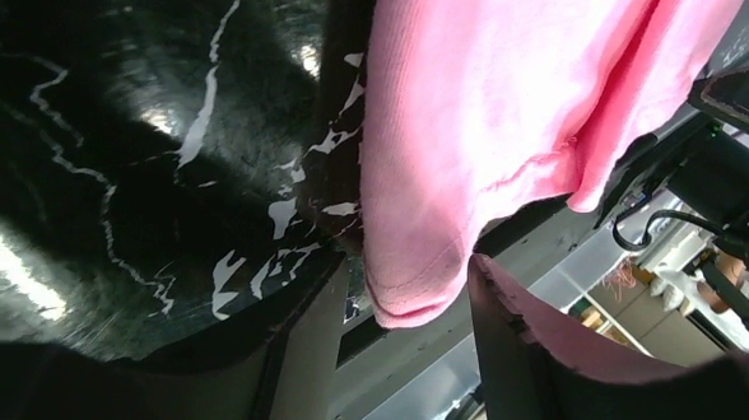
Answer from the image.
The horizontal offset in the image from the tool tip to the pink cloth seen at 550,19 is 3.8 cm to the right.
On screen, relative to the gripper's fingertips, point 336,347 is lower.
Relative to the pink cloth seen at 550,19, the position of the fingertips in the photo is lower.
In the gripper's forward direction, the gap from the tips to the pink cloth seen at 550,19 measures 3.4 cm.
